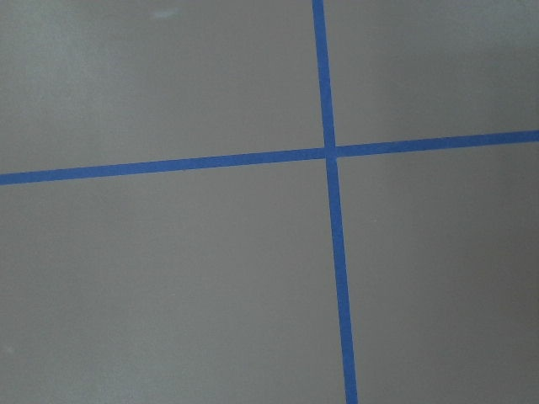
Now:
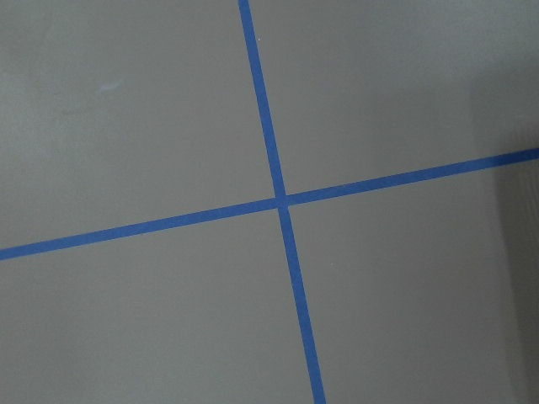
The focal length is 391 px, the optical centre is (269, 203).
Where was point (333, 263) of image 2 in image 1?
[376, 220]
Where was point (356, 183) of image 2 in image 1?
[409, 142]
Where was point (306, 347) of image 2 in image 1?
[339, 300]
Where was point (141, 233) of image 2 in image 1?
[183, 169]
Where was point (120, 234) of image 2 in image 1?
[162, 168]
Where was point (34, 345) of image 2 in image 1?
[66, 270]
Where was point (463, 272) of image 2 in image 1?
[507, 242]
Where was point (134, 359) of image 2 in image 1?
[166, 294]
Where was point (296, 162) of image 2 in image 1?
[350, 113]
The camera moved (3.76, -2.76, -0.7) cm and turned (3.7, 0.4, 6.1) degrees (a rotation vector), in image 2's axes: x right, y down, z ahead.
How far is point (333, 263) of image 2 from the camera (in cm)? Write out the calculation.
Match in image 1: (376, 220)
Lens distortion: small
With the camera's turn undone = (376, 220) rotated by (-3.7, -0.4, -6.1) degrees = (376, 234)
Disparity in x = 376 - 333 = 43 px
Pixels from centre = 376 - 269 = 107 px
Depth = (focal length * move right - pixels from centre * move ahead) / disparity = (391 * 3.76 - 107 * (-0.7)) / 43 = (1470.16 - (-74.9)) / 43 = 1545.06 / 43 = 35.9 cm
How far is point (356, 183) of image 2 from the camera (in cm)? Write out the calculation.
Match in image 1: (409, 142)
Lens distortion: small
With the camera's turn undone = (409, 142) rotated by (-3.7, -0.4, -6.1) degrees = (399, 154)
Disparity in x = 399 - 356 = 43 px
Pixels from centre = 399 - 269 = 130 px
Depth = (focal length * move right - pixels from centre * move ahead) / disparity = (391 * 3.76 - 130 * (-0.7)) / 43 = (1470.16 - (-91)) / 43 = 1561.16 / 43 = 36.3 cm
